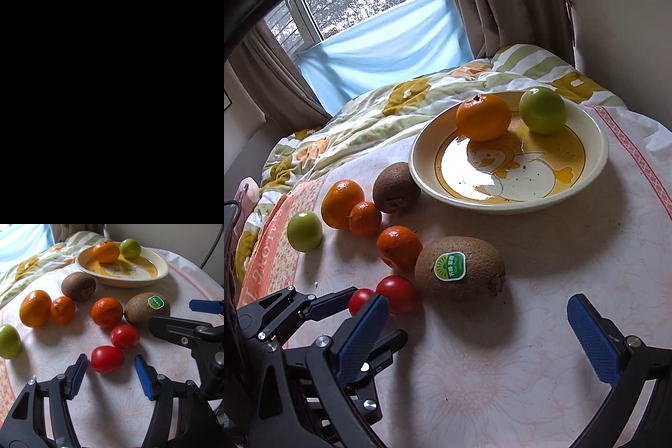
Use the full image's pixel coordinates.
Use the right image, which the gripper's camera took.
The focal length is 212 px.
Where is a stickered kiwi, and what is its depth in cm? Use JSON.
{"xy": [460, 268], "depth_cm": 12.4}
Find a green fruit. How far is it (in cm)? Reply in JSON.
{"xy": [542, 109], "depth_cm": 17.8}
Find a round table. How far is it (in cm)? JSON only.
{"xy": [598, 262], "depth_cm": 14.1}
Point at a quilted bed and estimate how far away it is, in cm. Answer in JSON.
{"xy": [394, 103], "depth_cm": 74.7}
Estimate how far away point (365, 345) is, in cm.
7.7
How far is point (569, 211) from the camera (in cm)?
16.7
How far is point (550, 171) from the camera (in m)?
0.184
